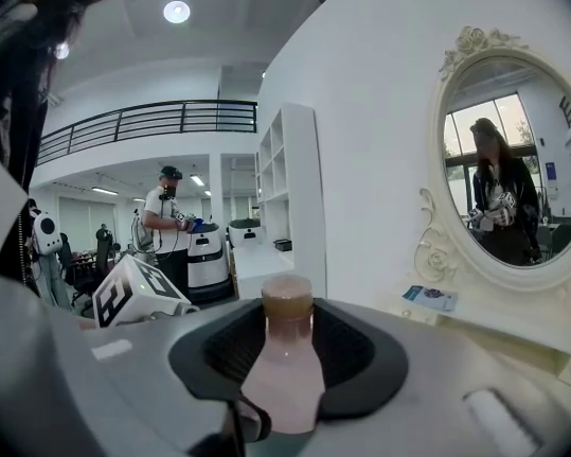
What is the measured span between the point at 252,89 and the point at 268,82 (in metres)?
1.721

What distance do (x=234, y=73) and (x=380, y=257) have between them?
500.7 centimetres

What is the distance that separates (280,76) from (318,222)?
195.7cm

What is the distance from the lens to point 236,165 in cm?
363.8

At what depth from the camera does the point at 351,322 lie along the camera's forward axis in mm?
72

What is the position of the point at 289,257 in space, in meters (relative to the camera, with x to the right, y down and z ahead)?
(0.034, 0.231, 1.281)

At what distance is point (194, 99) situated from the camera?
2746 millimetres

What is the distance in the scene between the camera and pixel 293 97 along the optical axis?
1.278 m

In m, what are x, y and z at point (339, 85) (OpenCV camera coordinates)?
(0.310, -0.823, 0.696)

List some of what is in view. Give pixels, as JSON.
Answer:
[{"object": "bottle", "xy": [287, 364]}]

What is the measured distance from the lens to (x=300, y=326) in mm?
100

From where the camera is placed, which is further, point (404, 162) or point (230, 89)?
point (230, 89)

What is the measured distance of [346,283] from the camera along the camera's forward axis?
0.888 meters

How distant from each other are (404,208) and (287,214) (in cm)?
124.4

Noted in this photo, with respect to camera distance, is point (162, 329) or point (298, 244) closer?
point (162, 329)

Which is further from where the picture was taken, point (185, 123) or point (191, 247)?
point (185, 123)

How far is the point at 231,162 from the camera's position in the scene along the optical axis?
3.385 meters

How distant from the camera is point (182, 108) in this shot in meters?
2.565
